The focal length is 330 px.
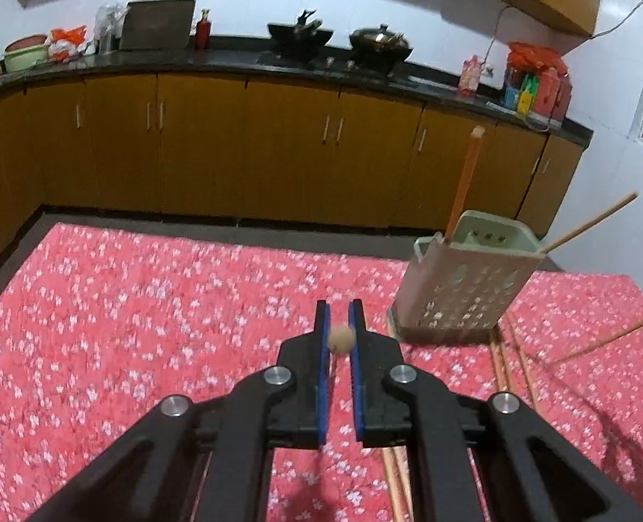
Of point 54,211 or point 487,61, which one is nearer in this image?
point 54,211

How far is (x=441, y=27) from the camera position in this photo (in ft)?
4.95

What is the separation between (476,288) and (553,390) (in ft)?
0.62

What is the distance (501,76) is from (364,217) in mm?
1389

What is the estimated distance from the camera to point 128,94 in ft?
3.56

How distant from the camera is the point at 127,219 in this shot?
146.5cm

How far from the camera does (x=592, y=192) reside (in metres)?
1.46

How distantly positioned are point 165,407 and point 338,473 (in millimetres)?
235

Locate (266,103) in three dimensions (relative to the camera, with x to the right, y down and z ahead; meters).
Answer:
(-0.225, -0.625, 1.210)

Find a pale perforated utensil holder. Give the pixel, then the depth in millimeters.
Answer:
[467, 289], 318 millimeters

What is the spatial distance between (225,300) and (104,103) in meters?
1.29

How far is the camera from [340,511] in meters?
0.21

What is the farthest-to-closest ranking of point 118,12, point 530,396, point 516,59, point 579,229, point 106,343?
point 516,59
point 118,12
point 530,396
point 106,343
point 579,229

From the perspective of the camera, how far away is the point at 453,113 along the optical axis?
1318mm

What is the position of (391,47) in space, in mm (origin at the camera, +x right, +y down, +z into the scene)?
(314, -977, 1277)

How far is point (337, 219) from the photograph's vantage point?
161.4 cm

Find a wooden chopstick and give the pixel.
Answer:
(341, 339)

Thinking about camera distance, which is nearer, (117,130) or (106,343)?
(106,343)

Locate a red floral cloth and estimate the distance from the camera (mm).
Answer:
(123, 319), 315 mm

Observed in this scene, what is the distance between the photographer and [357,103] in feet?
4.11
